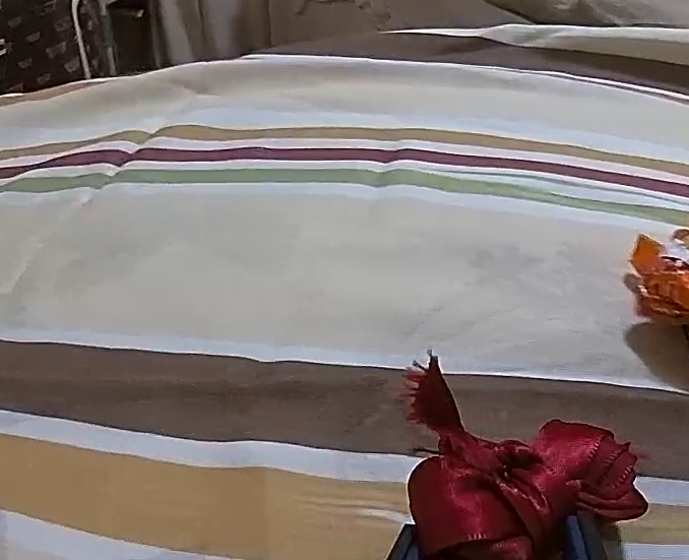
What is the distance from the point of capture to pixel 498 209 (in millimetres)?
226

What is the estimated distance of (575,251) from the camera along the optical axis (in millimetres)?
203

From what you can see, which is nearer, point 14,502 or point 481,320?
point 14,502

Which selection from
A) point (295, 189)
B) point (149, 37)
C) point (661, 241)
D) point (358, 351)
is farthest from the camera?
point (149, 37)

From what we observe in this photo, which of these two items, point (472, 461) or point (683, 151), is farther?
point (683, 151)

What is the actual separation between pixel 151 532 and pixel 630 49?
0.363 m

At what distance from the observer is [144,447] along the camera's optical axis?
15.5cm

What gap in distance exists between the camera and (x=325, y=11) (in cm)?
133.2

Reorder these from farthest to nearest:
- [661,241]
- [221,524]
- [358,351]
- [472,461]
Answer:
[661,241] → [358,351] → [221,524] → [472,461]

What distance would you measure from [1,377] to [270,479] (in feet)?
0.343

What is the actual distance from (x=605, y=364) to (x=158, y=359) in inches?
5.12

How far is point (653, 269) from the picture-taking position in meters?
0.163

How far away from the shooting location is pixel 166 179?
0.265 metres

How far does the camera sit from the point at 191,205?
9.64 inches

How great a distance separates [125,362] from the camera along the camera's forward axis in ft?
0.592

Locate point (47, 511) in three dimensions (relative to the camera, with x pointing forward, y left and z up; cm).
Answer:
(14.2, 8.1, -5.5)

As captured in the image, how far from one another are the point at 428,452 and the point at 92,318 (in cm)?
12.2

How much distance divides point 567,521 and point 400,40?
0.334 metres

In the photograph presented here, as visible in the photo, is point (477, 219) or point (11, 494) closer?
point (11, 494)

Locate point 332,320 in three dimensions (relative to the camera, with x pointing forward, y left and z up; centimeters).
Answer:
(18.6, 0.3, -1.2)

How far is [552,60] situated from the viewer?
1.138 ft

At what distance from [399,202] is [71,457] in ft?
0.473

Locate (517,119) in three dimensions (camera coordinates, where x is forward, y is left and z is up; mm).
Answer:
(287, -80, 79)
